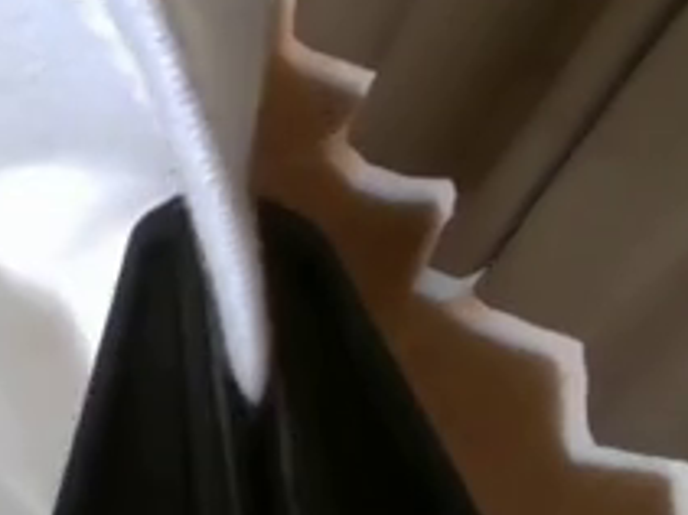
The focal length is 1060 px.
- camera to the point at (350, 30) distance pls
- 132 cm
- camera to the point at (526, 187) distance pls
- 115 cm
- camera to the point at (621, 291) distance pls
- 121 cm
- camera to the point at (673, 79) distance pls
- 94 cm
